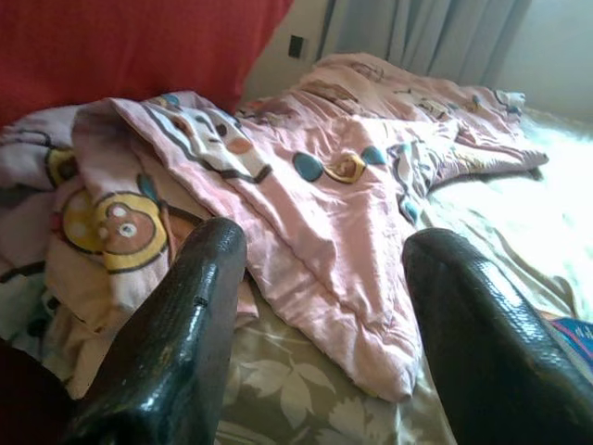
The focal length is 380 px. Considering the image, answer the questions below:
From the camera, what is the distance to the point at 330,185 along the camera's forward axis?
1.711 feet

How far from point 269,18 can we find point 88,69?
1.253 ft

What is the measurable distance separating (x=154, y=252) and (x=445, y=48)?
1481 mm

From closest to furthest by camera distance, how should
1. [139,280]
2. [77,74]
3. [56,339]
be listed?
[139,280] < [56,339] < [77,74]

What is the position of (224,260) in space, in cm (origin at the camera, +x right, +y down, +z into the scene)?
(-1.5, 0.8, 8.2)

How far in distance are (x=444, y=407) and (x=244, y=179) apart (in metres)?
0.35

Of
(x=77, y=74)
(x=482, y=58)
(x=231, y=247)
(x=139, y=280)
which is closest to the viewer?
(x=231, y=247)

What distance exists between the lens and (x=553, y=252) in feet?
1.99

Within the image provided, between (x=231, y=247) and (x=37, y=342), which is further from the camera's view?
(x=37, y=342)

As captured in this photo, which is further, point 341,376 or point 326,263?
point 326,263

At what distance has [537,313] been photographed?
6.3cm

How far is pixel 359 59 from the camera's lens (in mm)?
1269

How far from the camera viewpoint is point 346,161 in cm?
55.7

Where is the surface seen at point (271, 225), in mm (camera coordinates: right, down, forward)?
(-23, 3, 403)

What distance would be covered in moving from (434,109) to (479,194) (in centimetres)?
43.7

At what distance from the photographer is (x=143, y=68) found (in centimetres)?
51.7

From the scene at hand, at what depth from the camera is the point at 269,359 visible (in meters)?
0.36

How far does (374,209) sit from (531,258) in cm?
29.8

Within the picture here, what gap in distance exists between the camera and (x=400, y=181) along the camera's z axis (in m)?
0.59

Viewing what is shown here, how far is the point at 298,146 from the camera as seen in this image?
0.59 meters

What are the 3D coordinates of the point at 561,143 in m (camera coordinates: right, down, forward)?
(0.846, -0.252, 1.149)

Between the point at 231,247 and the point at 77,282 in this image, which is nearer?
the point at 231,247

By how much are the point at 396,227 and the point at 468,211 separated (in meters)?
0.25
